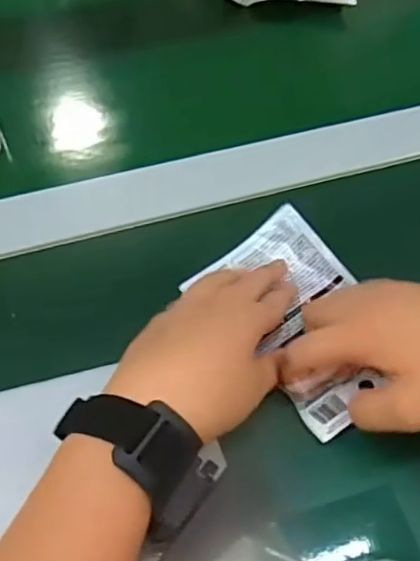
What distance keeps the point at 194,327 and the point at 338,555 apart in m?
0.142

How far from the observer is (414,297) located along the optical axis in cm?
33.0

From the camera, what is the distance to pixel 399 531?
325mm

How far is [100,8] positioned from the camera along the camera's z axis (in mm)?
747

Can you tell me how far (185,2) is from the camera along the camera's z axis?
2.457 ft

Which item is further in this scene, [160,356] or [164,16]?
[164,16]

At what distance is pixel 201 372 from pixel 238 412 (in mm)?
29

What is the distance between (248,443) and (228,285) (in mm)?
94

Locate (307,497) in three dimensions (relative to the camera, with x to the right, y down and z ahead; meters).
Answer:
(0.054, 0.119, 0.333)

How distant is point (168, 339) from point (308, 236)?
143mm

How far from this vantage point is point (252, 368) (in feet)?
1.089

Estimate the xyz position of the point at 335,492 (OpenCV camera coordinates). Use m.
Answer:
(0.070, 0.117, 0.335)

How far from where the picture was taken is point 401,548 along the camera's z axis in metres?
0.321

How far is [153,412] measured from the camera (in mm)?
270

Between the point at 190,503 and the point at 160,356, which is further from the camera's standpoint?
the point at 160,356

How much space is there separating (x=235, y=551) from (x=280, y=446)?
6.2cm

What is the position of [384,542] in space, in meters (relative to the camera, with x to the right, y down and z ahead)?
(0.093, 0.140, 0.323)

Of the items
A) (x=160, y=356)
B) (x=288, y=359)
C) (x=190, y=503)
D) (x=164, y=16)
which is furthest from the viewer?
(x=164, y=16)

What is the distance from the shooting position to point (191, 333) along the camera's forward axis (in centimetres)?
32.6

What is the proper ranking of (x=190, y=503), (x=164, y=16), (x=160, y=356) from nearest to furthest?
(x=190, y=503) → (x=160, y=356) → (x=164, y=16)

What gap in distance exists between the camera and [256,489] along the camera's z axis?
331 millimetres

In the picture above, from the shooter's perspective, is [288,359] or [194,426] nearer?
[194,426]

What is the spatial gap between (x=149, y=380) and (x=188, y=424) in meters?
0.030
